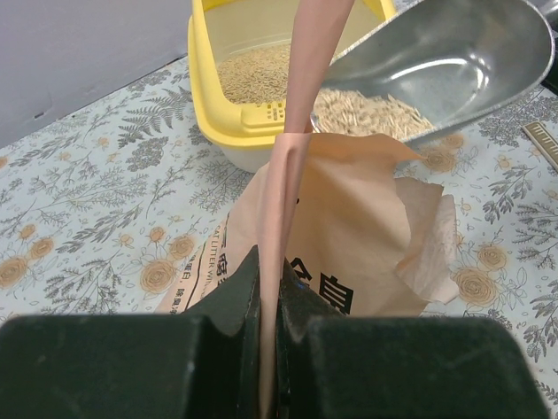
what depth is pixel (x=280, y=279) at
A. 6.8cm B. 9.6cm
B
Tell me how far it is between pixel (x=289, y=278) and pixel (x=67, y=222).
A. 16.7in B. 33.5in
A
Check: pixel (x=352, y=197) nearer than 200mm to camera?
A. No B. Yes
B
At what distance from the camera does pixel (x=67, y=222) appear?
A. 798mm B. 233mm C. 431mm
C
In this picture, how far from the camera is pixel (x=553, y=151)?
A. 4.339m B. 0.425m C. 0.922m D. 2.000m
B
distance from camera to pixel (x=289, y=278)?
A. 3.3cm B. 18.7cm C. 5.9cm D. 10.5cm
D
